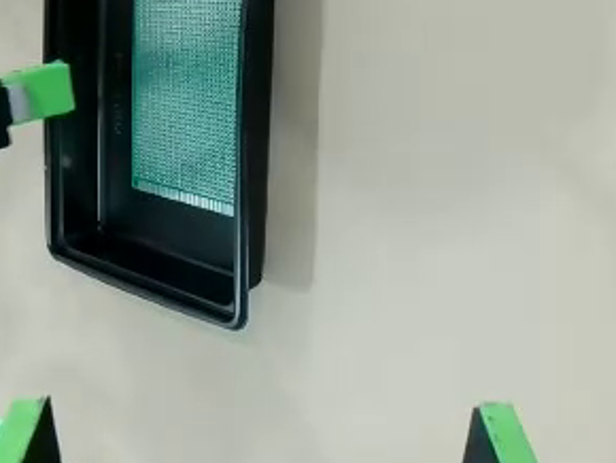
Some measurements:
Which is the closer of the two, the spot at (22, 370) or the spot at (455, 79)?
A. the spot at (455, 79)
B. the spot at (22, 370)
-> A
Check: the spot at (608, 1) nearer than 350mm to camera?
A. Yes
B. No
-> A
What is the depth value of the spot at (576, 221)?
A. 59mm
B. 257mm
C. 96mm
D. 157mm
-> B
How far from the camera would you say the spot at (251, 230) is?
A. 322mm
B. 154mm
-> A
